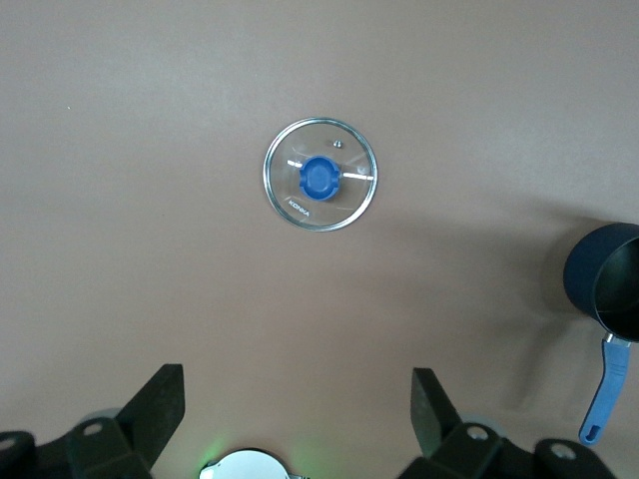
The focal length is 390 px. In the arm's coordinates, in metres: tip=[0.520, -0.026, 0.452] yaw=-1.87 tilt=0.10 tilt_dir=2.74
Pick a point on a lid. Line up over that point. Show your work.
Lid: at (320, 165)
Spot straight below the gripper: (319, 228)
Offset right in the image ≈ 0.006 m
Offset up in the image ≈ 0.097 m
Image right, in the arm's axes = (cos(yaw), sin(yaw)) = (cos(-1.87), sin(-1.87)) = (-0.295, -0.956)
Image up, in the arm's axes = (-sin(yaw), cos(yaw)) = (0.956, -0.295)
Move = offset right × image right + offset up × image up = 0.006 × (-0.295, -0.956) + 0.097 × (0.956, -0.295) = (0.091, -0.034) m
New position = tip + move = (0.520, -0.026) + (0.091, -0.034) = (0.611, -0.060) m
Length of the move = √(0.091² + (-0.034)²) = 0.097 m
Lined up before the move (within 0.02 m)? 0.097 ≥ 0.02, so no
